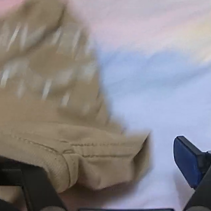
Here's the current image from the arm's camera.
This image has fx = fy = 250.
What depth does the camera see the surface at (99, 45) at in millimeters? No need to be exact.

Somewhere near 385 millimetres.

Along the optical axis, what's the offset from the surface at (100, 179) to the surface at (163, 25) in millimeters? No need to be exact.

249 millimetres farther.

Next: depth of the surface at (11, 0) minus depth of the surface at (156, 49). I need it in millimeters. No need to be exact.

218 millimetres behind.

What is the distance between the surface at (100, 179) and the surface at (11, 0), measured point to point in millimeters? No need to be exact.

Just about 575 millimetres.

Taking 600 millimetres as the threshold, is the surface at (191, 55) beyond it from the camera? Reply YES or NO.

NO.

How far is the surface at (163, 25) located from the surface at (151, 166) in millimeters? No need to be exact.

I get 279 millimetres.

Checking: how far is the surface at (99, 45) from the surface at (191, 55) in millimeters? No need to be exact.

I get 144 millimetres.

